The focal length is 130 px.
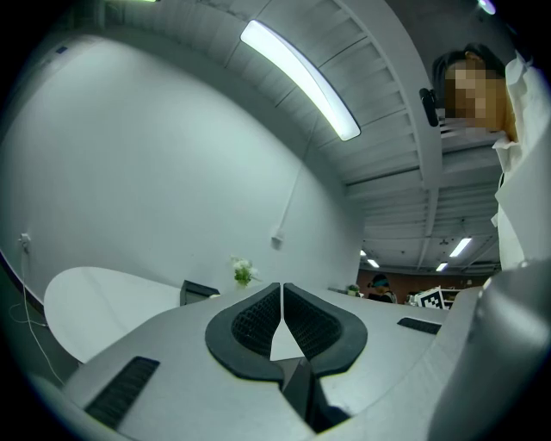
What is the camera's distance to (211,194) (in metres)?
0.79

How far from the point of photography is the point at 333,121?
2.841 feet

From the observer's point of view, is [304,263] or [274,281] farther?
[304,263]

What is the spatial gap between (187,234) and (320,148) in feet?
5.63

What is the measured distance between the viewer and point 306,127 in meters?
1.34

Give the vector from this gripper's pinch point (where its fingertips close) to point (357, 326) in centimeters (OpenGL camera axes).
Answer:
(3.0, 0.3, 6.4)

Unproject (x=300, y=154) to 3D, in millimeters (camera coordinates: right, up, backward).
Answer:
(241, 718, -1329)

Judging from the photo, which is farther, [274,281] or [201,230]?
[274,281]

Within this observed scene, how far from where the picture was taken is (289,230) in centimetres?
116.2

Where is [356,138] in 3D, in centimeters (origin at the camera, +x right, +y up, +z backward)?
(89.9, 93.7, -121.3)

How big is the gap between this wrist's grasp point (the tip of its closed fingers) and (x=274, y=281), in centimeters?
101.6

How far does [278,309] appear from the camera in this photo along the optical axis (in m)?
0.10

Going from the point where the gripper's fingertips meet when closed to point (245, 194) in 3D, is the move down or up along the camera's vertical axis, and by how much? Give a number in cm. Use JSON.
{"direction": "up", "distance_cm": 24.5}

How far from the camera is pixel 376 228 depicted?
266.8 centimetres

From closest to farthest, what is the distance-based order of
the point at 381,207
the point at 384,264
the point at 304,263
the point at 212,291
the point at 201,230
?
1. the point at 212,291
2. the point at 201,230
3. the point at 304,263
4. the point at 381,207
5. the point at 384,264

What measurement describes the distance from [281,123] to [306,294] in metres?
1.57

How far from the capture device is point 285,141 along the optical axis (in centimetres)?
121.5

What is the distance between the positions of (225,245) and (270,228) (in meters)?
0.37

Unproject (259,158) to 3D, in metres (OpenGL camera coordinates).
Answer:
(-0.153, 0.519, -1.023)

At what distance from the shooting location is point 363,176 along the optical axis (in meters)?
1.65

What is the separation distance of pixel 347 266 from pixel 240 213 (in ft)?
5.93

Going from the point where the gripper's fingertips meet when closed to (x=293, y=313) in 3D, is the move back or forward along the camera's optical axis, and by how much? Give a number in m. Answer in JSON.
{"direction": "back", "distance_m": 0.021}

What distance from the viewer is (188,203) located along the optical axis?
0.70m

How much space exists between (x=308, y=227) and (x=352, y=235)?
3.786ft

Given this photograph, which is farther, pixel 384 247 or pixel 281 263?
pixel 384 247

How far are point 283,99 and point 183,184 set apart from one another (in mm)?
1313

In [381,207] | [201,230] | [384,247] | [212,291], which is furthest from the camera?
[384,247]
